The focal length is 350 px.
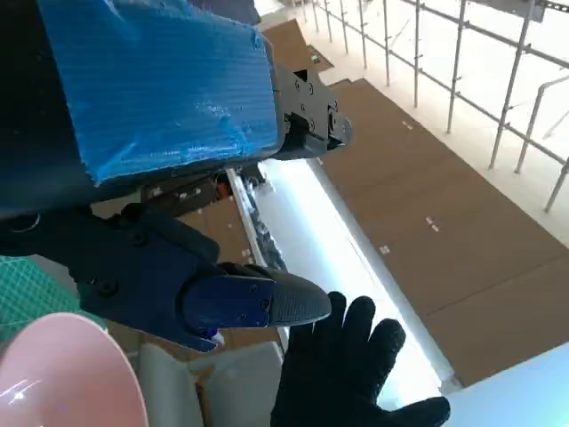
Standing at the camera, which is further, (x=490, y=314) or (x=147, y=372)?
(x=490, y=314)

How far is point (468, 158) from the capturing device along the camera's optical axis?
278.1 centimetres

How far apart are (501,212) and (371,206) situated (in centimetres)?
81.0

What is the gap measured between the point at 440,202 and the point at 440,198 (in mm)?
35

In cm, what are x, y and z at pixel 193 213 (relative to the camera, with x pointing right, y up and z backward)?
(-70.7, 1.4, -274.2)

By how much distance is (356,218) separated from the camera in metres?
2.45

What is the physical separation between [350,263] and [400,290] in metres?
0.56

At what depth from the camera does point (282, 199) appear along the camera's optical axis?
3.22m

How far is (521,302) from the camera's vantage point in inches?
70.53

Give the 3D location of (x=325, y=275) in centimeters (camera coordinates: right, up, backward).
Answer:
(31.1, -43.7, -256.2)

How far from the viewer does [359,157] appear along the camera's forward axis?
283.7 cm

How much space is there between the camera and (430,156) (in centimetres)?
265.1

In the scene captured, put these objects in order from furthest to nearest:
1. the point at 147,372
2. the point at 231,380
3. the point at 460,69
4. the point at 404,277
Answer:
the point at 460,69, the point at 404,277, the point at 231,380, the point at 147,372

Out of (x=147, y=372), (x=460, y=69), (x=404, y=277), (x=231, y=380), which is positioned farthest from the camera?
(x=460, y=69)

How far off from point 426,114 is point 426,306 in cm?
204.8

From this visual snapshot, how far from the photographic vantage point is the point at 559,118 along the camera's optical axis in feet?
7.81

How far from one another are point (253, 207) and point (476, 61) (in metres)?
2.21

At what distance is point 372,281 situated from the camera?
7.517 ft

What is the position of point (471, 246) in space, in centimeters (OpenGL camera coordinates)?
(112.4, -18.6, -206.9)

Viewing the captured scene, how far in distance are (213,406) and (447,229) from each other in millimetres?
1674

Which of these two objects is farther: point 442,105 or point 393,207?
point 442,105

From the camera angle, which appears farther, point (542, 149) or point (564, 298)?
point (542, 149)

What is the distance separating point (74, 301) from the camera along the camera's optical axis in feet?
1.63
